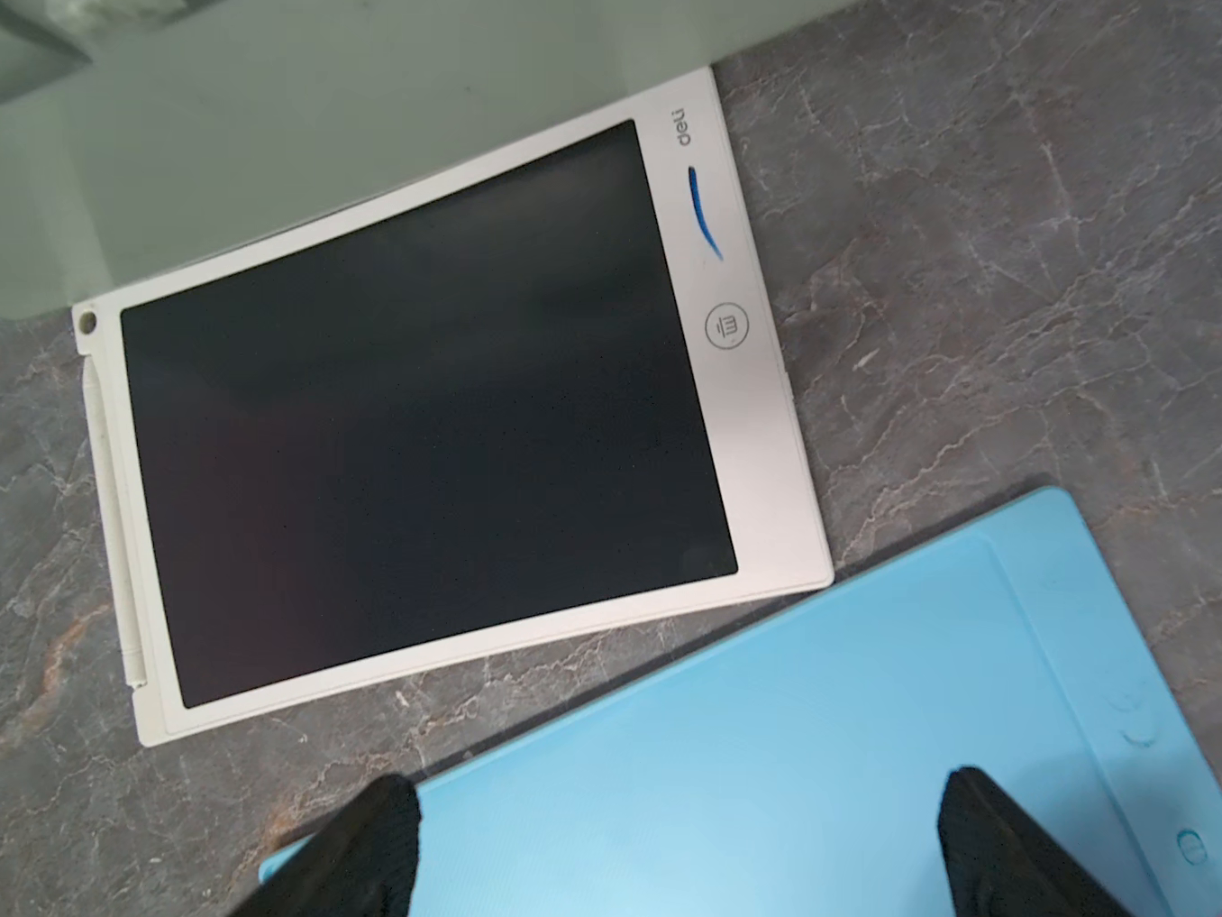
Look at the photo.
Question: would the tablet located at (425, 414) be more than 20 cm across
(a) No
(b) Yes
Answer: a

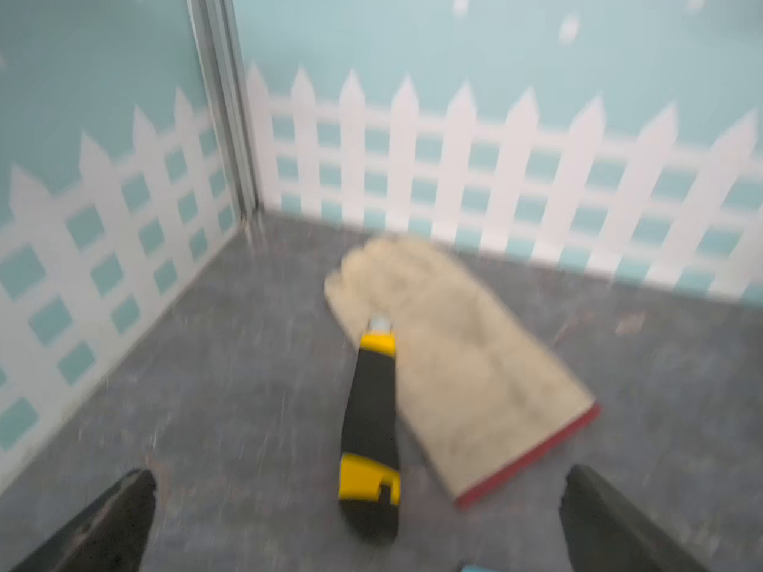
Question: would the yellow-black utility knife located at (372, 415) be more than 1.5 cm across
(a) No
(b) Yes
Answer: b

